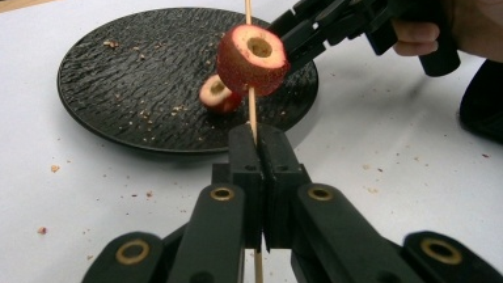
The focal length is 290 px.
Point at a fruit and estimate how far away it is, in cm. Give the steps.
Pixel: (253, 63)
Edge pixels: (218, 60), (286, 60)
Apparent size = 286 − 218 = 68 px
Actual size ≈ 2.4 cm
Distance from the camera = focal length × actual size ÷ apparent size = 290 × 2.4 ÷ 68 = 10.2 cm
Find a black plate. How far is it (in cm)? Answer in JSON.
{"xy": [130, 83], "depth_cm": 22.9}
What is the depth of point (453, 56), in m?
0.215
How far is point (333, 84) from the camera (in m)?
0.265
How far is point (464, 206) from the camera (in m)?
0.179
